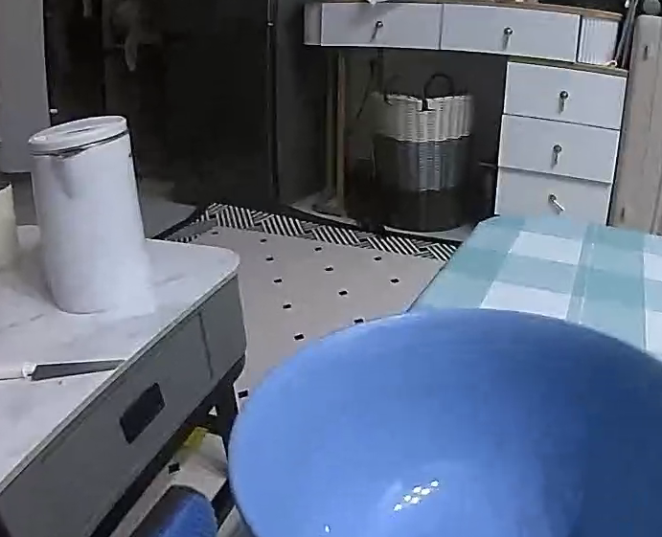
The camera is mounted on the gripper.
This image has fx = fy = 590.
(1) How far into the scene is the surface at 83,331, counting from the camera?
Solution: roughly 0.656 metres
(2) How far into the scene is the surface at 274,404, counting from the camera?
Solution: roughly 0.206 metres
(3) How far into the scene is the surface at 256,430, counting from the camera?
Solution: roughly 0.193 metres
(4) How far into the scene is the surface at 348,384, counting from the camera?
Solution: roughly 0.230 metres
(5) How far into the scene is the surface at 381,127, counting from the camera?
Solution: roughly 1.767 metres
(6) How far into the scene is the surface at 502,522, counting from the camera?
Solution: roughly 0.215 metres
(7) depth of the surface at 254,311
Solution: roughly 1.392 metres
